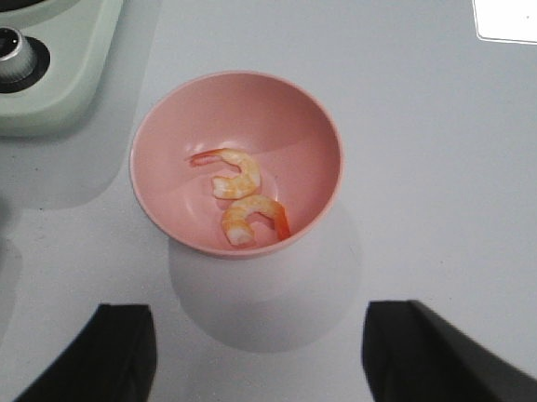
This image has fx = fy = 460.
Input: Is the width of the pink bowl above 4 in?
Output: Yes.
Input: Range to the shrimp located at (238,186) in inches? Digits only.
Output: 13.1
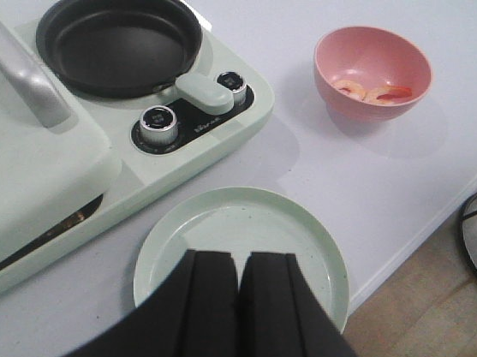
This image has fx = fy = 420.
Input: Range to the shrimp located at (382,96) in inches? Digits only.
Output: 20.1
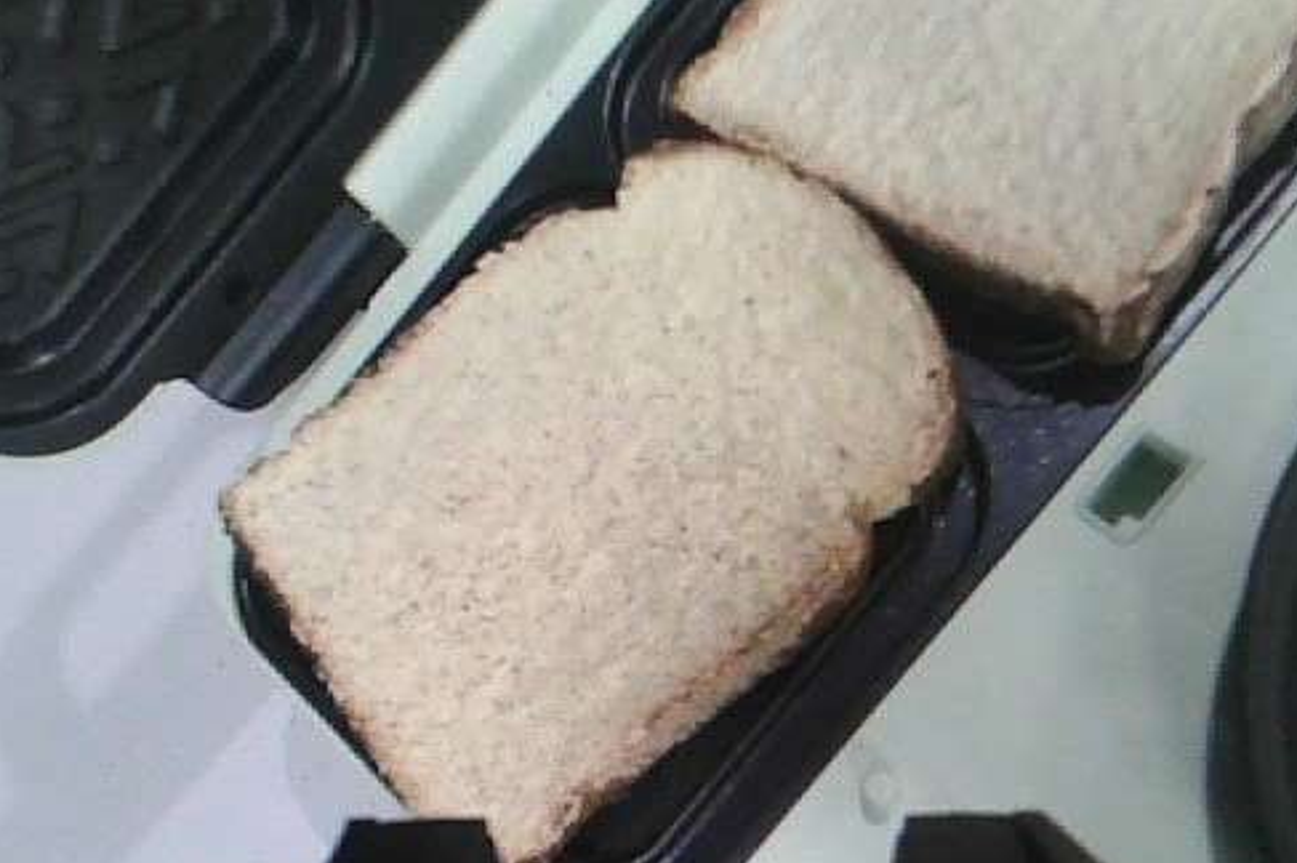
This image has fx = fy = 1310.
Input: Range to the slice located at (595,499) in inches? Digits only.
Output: 10.0
